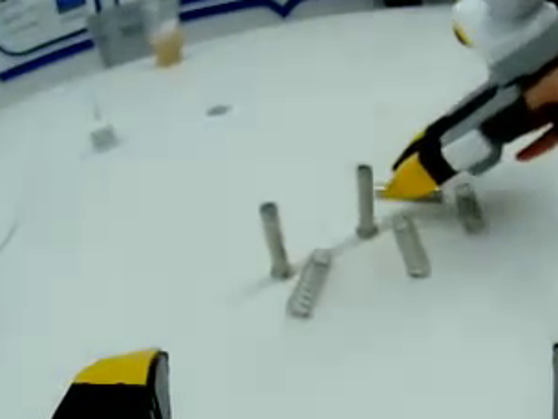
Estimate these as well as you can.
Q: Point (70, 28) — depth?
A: about 173.7 centimetres
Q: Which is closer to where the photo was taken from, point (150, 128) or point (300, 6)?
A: point (150, 128)
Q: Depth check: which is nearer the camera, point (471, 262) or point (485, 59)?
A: point (485, 59)
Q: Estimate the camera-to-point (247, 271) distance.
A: about 27.9 centimetres
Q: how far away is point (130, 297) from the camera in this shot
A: about 27.3 centimetres
